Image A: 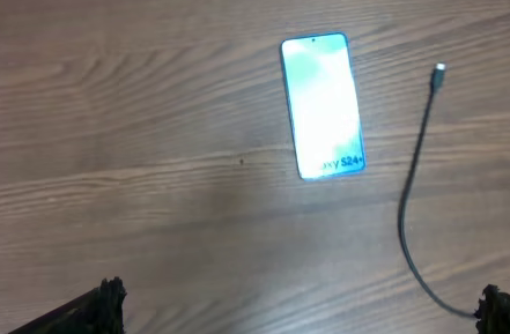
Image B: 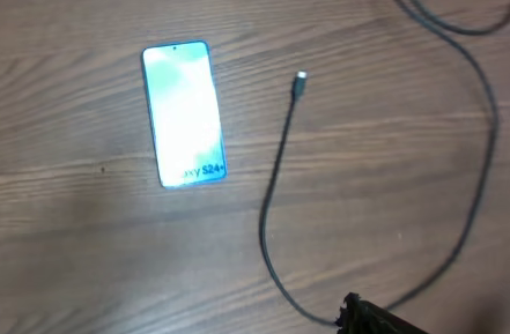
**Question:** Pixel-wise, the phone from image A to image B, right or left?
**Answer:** left

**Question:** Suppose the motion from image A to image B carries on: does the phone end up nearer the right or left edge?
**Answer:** left

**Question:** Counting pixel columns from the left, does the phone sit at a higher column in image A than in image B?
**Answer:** yes

